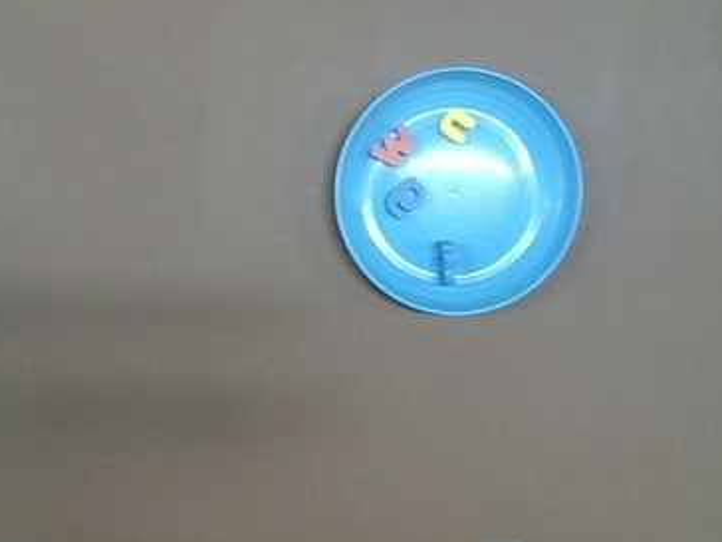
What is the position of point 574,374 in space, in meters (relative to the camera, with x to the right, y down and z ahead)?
(0.180, 0.088, 0.663)

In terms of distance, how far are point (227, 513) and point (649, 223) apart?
0.436 m

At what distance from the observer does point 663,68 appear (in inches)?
25.27

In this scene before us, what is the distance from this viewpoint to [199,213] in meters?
0.638

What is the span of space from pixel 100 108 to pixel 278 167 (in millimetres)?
157

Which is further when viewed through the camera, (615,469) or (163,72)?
(615,469)

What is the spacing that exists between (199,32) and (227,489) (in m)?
0.388

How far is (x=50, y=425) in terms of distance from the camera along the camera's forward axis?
0.650 m

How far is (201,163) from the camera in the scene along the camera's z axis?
634 millimetres

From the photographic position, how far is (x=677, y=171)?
0.650 m

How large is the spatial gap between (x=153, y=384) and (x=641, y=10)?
1.669ft

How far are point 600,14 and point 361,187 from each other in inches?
9.36

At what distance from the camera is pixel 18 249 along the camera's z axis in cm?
63.5

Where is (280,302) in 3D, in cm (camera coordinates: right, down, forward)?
(-6.9, 2.7, 64.7)

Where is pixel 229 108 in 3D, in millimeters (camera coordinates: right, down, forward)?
(-110, -135, 631)

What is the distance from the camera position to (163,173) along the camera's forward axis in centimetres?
63.4

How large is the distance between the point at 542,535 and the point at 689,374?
7.34 inches

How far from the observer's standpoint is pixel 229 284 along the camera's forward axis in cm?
64.4

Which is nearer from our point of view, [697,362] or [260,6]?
[260,6]

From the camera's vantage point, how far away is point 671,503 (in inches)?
26.65
